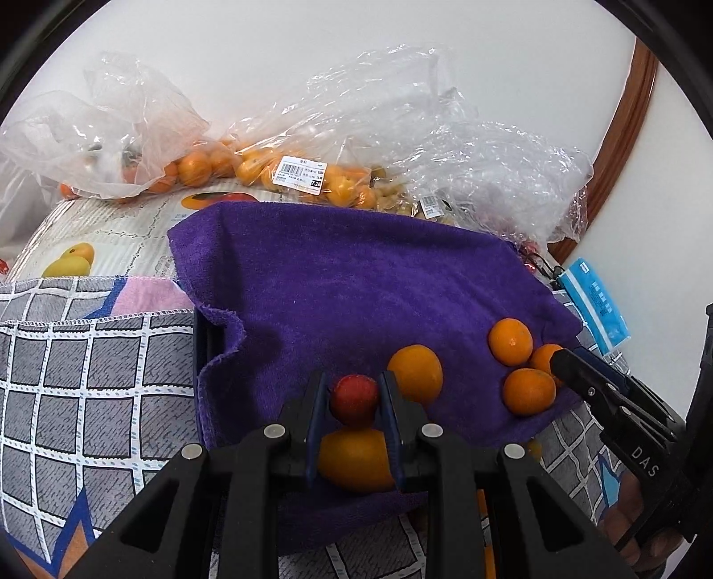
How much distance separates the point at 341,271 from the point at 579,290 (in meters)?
0.39

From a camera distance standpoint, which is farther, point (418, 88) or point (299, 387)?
point (418, 88)

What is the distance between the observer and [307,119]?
0.829ft

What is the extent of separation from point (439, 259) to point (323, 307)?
0.15 metres

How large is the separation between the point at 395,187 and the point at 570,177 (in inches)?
8.28

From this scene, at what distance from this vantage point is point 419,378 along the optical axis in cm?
13.7

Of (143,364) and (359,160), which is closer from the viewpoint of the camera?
(143,364)

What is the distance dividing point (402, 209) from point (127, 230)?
0.29 meters

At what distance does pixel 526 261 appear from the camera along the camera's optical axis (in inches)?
14.13

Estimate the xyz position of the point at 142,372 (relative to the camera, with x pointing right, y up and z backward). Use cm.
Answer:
(-11.4, -3.4, -11.4)

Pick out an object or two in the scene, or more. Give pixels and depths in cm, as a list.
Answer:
- small red round fruit [354,400]: 10.5 cm

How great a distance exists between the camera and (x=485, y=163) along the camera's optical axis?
0.28 metres

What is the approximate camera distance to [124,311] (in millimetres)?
130

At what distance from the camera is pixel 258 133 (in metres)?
0.26

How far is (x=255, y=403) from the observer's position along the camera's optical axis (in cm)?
12.6

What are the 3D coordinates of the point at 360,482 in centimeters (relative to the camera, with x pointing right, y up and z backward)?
(0.3, -7.1, -9.7)

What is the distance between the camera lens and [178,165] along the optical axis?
223 millimetres

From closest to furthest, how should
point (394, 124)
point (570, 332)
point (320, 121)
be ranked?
point (570, 332), point (320, 121), point (394, 124)
